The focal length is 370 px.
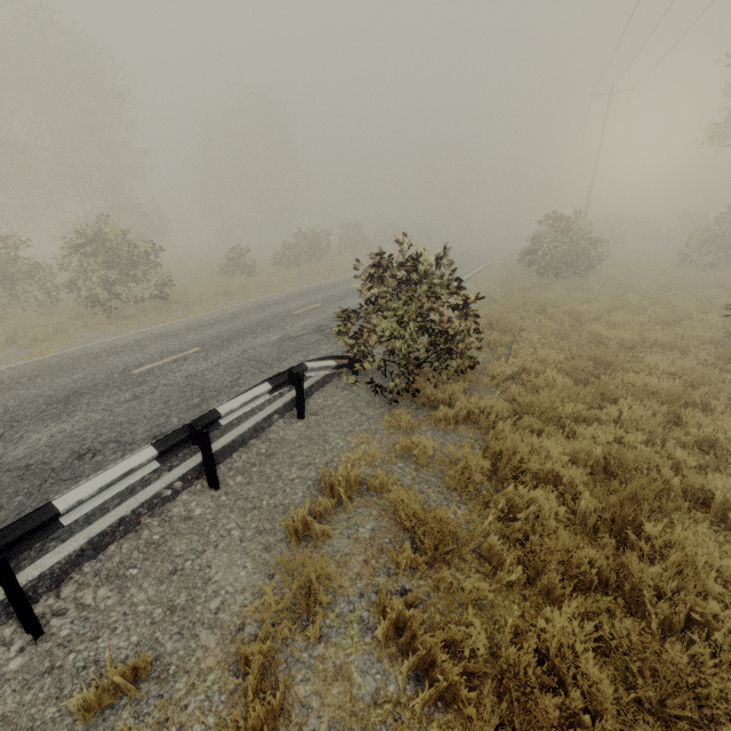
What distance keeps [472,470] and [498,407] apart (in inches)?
67.7

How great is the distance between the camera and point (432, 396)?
645 cm

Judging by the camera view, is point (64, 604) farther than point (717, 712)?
Yes

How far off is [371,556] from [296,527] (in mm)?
823

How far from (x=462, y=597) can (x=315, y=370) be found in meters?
4.64

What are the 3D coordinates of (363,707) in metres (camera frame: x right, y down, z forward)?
(-0.01, 2.38, 2.54)

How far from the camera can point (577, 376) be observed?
746cm

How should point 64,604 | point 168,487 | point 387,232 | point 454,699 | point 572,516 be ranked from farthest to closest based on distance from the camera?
point 387,232
point 168,487
point 572,516
point 64,604
point 454,699

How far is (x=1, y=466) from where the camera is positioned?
15.7 ft

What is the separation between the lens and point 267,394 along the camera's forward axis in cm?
580

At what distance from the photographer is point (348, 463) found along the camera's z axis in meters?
4.62

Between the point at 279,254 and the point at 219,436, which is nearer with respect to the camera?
the point at 219,436

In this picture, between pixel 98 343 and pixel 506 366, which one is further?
pixel 98 343

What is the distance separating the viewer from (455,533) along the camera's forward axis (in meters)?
3.51

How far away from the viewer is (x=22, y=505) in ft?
13.7

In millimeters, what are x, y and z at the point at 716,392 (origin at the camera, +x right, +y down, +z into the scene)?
(6306, 482, 6562)

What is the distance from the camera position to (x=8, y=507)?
13.5 ft

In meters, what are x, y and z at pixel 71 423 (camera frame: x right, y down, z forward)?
(-4.68, 0.92, 5.82)

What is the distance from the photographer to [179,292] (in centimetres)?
1670

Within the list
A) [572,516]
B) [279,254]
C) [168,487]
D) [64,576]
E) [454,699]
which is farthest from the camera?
[279,254]
